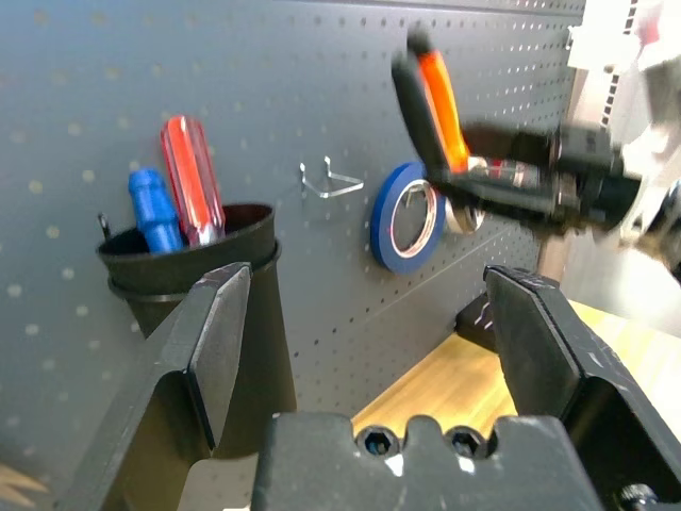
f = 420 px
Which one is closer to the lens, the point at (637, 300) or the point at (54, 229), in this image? The point at (54, 229).
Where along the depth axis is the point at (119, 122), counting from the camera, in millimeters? 226 millimetres.
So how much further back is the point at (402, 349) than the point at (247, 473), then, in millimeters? 138 millimetres.
